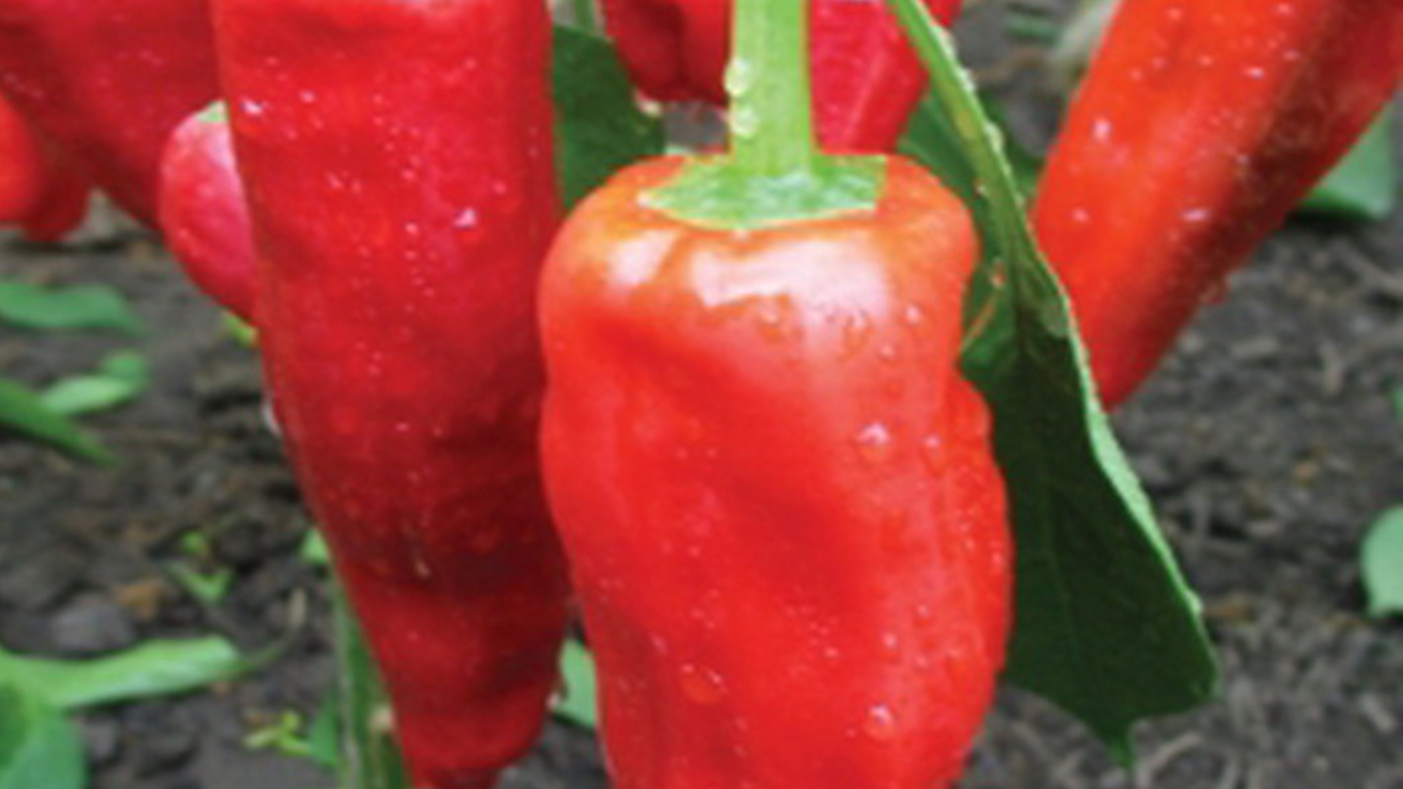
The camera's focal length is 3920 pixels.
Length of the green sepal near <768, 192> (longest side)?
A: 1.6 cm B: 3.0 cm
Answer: B
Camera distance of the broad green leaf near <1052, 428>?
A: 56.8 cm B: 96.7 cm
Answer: A
